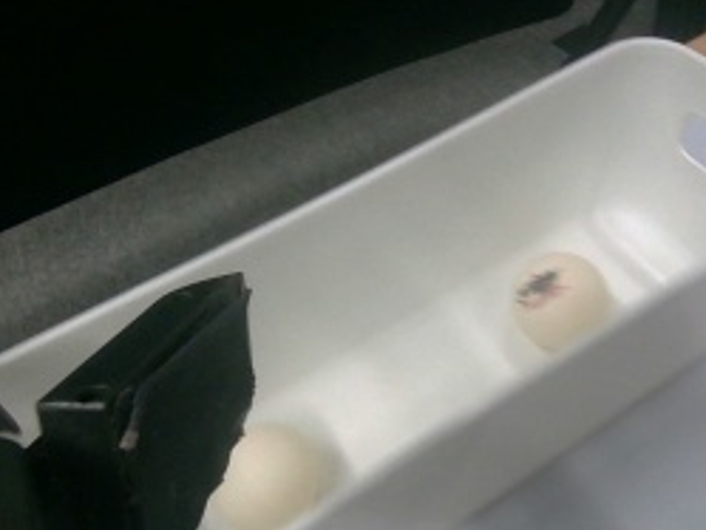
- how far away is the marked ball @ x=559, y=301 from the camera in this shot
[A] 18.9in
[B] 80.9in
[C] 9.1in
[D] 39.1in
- C
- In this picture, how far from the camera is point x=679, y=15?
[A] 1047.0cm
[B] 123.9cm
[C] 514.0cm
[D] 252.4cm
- B
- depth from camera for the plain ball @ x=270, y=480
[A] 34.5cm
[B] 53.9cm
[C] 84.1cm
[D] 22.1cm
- D
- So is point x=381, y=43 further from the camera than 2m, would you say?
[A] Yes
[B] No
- B
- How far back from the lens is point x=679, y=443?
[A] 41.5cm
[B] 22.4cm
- B
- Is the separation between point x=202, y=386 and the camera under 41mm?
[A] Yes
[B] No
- B
